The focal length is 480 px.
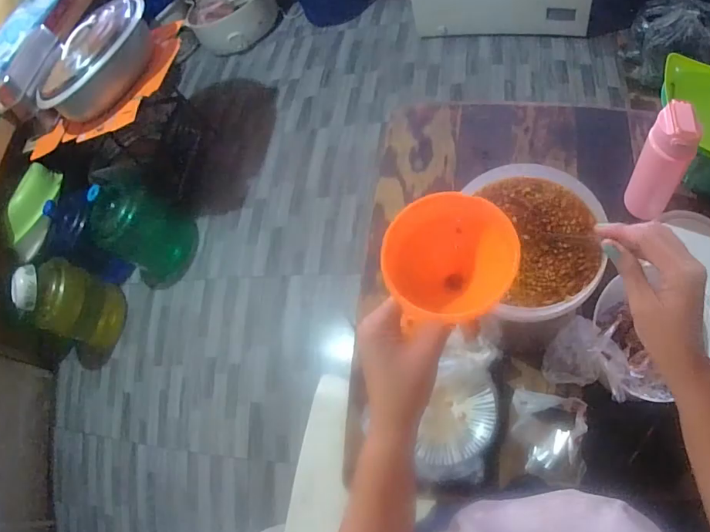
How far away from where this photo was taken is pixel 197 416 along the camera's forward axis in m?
1.47

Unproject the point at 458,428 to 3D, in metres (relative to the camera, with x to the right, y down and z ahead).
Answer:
(0.129, 0.209, 0.575)

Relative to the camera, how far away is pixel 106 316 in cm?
170.3

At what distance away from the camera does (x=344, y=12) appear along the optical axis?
1947 mm

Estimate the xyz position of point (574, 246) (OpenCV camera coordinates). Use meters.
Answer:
(0.215, -0.023, 0.436)

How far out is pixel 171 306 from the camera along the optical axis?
5.452ft

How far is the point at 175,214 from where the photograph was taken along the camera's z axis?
168.6 cm

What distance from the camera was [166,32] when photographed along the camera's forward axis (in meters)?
1.36

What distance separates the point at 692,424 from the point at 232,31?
2269 millimetres

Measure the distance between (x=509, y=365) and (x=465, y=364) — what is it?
0.06 metres

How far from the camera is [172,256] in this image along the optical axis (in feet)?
5.45

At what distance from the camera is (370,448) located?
32.6 centimetres

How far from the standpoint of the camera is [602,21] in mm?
1516

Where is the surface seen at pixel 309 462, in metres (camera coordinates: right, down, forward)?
(-0.112, 0.401, 0.934)
